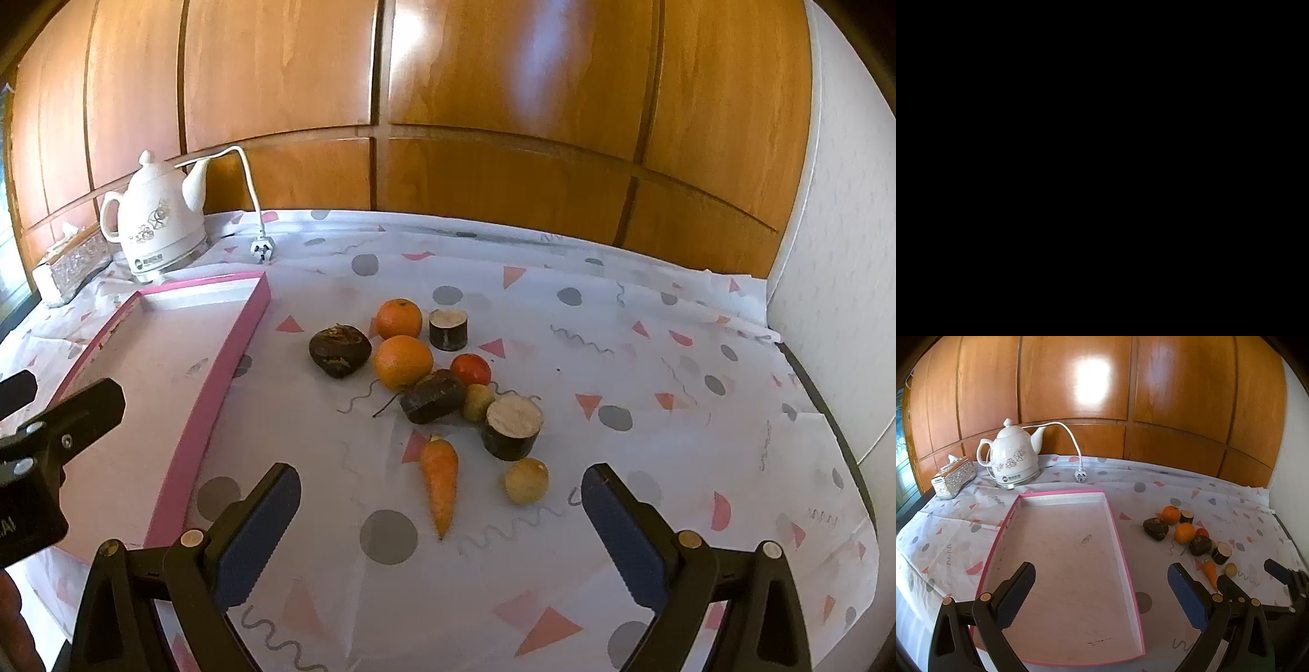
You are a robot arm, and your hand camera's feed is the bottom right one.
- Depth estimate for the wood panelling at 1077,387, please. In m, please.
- About 0.368 m.
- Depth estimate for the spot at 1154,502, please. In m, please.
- About 0.359 m.
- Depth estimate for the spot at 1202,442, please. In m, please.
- About 0.431 m.
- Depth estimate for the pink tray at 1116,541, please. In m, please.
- About 0.227 m.
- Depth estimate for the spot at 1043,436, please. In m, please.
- About 0.477 m.
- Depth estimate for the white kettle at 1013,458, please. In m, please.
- About 0.354 m.
